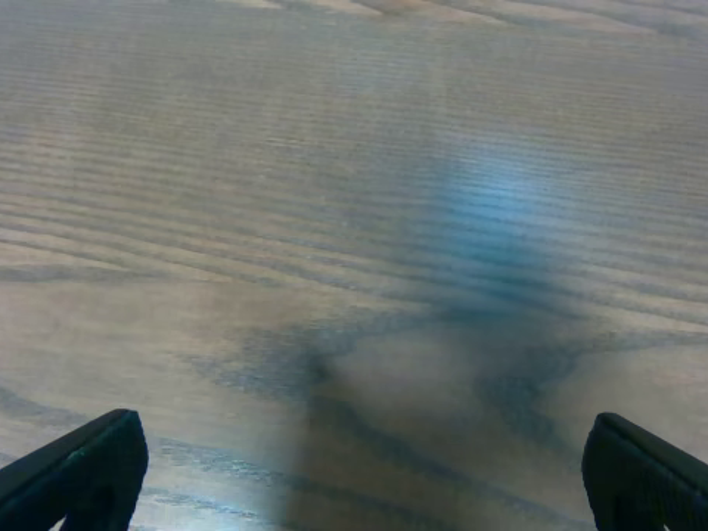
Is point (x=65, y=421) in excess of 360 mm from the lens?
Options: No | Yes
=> No
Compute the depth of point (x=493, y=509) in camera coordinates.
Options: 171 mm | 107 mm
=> 171 mm
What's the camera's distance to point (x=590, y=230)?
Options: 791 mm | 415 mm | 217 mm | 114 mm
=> 217 mm
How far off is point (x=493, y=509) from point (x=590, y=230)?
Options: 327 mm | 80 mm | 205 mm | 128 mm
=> 128 mm
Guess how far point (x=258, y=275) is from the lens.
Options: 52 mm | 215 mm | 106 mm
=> 215 mm
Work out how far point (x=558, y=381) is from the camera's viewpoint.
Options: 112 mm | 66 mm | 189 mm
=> 189 mm
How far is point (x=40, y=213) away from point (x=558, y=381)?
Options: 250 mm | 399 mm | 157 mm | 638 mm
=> 250 mm
